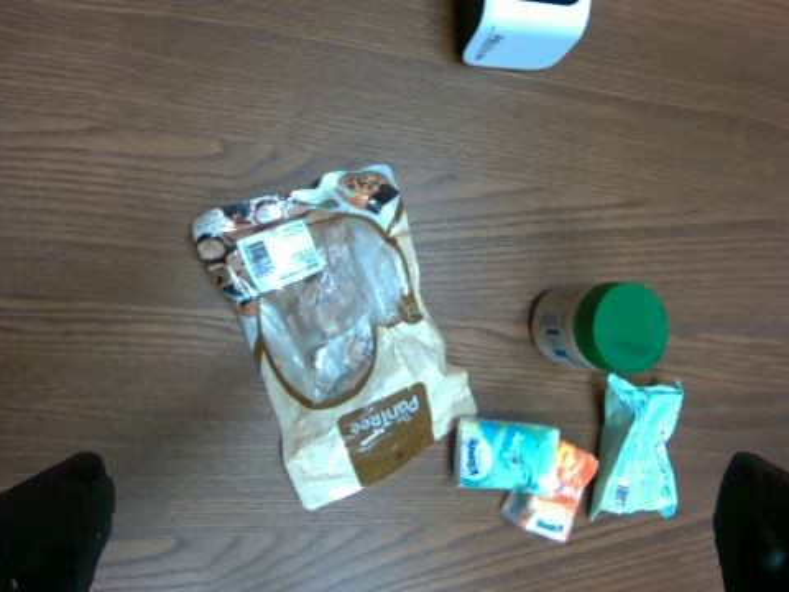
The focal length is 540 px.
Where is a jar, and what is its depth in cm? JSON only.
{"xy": [602, 323], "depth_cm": 37.4}
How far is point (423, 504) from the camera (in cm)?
42.3
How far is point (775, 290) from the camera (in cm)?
52.8
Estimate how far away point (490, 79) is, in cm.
45.0
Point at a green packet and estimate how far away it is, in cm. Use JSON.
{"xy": [641, 408], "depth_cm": 43.4}
